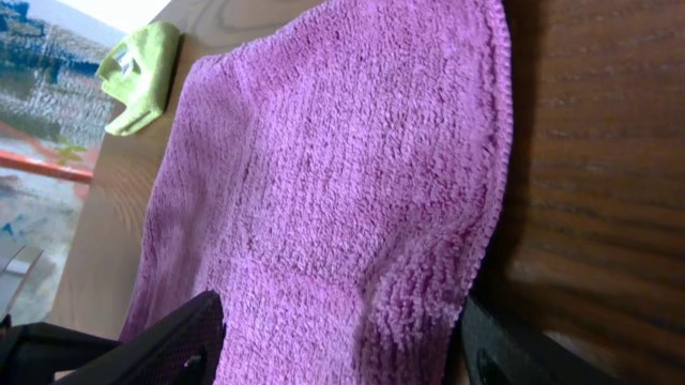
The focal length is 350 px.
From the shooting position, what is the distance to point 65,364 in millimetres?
219

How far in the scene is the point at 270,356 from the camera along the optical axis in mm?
149

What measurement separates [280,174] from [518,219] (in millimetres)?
117

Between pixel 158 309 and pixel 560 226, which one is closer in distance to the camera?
pixel 560 226

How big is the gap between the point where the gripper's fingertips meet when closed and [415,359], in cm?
2.5

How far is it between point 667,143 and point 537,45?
0.044 meters

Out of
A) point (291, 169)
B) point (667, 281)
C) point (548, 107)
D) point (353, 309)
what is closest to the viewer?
point (667, 281)

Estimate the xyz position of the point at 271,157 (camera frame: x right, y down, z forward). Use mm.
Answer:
(-37, -18, 191)

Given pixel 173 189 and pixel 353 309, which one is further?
pixel 173 189

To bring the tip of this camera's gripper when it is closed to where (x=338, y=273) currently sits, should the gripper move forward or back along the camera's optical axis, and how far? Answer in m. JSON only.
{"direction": "forward", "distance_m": 0.040}

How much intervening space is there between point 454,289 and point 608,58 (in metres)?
0.072

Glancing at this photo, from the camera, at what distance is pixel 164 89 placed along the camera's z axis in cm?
42.0

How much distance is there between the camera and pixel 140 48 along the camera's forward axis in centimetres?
44.1

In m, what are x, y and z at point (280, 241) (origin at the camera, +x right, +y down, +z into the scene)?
(-0.028, 0.024, 0.165)

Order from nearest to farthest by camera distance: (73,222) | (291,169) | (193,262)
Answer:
(291,169), (193,262), (73,222)

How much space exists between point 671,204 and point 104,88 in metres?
0.602

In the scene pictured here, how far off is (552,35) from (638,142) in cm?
4.0

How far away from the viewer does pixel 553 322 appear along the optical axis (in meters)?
0.083

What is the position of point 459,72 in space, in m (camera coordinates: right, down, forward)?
(0.041, -0.040, 0.118)

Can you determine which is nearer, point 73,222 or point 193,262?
point 193,262

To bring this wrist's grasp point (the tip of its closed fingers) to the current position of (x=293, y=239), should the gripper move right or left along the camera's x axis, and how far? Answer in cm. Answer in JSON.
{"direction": "left", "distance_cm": 2.1}

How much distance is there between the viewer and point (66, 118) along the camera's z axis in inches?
37.38

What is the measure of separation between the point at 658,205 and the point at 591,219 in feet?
0.041

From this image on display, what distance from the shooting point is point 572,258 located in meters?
0.084

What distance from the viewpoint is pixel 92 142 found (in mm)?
992

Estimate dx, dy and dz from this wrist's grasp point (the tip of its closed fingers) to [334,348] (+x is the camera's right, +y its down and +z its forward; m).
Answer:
(-0.001, 0.022, 0.030)

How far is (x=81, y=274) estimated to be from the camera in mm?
588
